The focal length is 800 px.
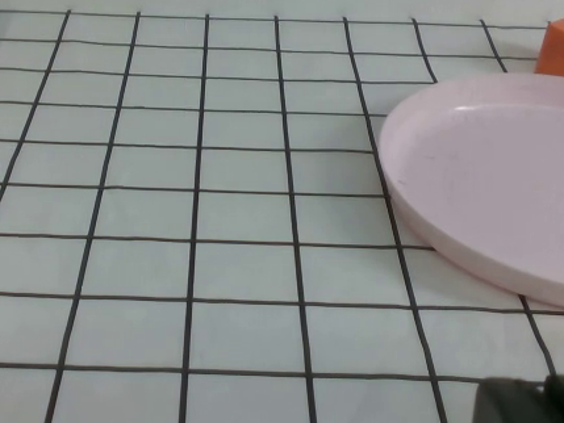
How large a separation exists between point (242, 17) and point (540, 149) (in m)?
0.27

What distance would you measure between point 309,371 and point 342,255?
0.285 ft

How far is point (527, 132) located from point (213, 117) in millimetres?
210

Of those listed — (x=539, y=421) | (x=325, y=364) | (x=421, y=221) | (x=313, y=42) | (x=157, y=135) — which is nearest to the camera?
(x=539, y=421)

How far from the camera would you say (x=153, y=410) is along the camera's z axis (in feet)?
1.15

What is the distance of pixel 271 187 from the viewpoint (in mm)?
490

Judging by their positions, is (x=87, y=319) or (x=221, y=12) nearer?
(x=87, y=319)

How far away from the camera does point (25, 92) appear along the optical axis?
554 millimetres

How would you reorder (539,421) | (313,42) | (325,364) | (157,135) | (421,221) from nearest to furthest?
(539,421)
(325,364)
(421,221)
(157,135)
(313,42)

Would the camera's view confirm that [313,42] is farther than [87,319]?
Yes

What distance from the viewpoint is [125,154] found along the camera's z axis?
0.51 m

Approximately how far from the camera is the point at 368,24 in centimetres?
68.0

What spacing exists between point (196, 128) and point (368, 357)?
220mm

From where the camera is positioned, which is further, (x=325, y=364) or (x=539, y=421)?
(x=325, y=364)

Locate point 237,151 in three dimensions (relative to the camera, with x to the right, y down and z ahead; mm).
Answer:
(-29, -39, 518)

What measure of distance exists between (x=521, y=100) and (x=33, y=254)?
0.35 m

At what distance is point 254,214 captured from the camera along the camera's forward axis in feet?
1.53

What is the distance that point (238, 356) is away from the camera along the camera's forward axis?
38.0cm

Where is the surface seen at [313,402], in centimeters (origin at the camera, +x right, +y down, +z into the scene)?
(1.4, 8.7, 36.3)

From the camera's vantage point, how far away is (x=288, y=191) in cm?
48.8

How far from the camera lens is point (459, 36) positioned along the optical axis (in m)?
0.68

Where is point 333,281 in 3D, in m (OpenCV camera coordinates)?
(0.027, 0.038, 0.427)

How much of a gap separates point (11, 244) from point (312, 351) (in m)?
0.17
